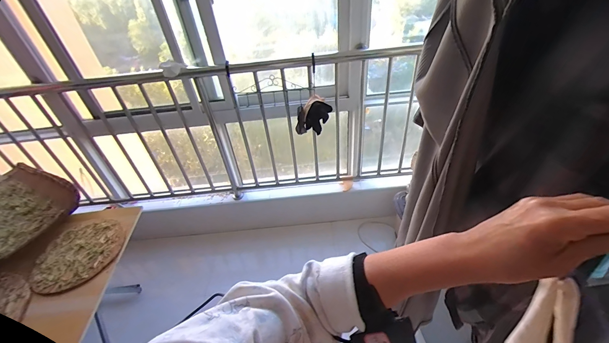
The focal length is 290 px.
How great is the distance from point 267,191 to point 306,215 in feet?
1.011

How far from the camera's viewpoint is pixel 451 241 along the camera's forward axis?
11.66 inches

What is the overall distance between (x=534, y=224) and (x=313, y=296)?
0.745 ft

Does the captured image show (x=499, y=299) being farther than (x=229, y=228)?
No

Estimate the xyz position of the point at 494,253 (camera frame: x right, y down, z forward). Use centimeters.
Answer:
(17.3, 7.5, 26.3)

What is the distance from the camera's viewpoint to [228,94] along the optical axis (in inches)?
56.96

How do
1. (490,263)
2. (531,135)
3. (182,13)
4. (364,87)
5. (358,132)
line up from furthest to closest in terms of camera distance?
(358,132)
(364,87)
(182,13)
(531,135)
(490,263)

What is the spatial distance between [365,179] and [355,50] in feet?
2.543

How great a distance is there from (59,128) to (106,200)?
1.585 feet

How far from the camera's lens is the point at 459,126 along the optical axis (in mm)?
361

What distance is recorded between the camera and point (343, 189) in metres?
1.809

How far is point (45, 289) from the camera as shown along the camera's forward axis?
1094 mm

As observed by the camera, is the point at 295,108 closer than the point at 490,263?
No

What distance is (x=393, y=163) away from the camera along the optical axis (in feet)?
5.771

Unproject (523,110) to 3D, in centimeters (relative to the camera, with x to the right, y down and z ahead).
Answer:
(28.7, -8.0, 37.8)

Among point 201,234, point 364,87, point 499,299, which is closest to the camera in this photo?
point 499,299

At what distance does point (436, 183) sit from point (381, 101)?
1.145 meters

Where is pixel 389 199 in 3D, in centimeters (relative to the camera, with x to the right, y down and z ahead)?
(52.3, 17.1, 177.5)

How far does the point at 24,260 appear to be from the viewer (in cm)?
110.9

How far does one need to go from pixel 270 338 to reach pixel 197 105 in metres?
1.372

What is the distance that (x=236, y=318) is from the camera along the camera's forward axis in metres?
0.285

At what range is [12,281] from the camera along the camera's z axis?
3.558 feet

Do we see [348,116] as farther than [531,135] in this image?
Yes
